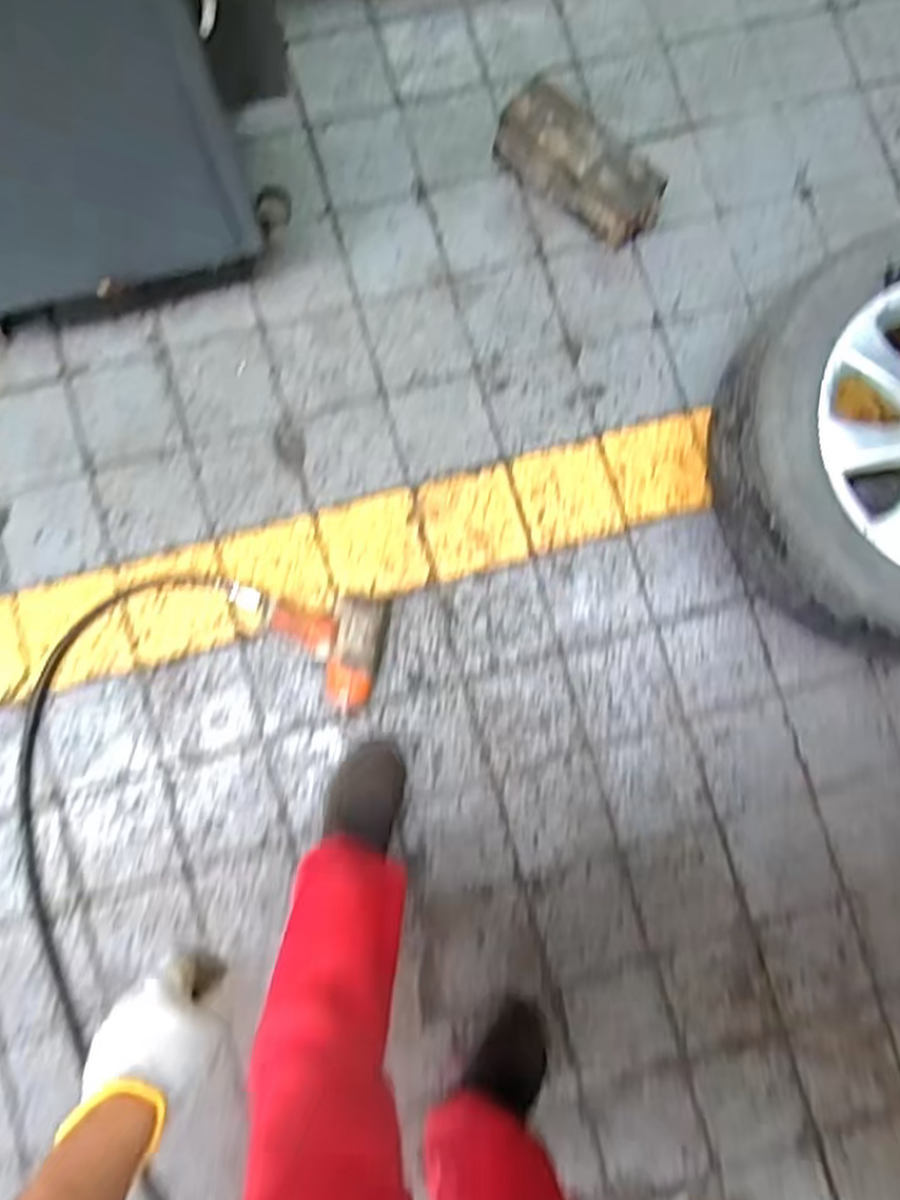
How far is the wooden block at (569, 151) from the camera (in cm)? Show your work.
Endpoints: (505, 105), (651, 225)
Real span ≈ 29.5 cm
Apparent span = √((651 - 505)² + (225 - 105)²) = 189 px
Focal length ≈ 800 px
Distance from the camera = focal length · real span / apparent span = 800 · 29.5 / 189 = 124.9 cm
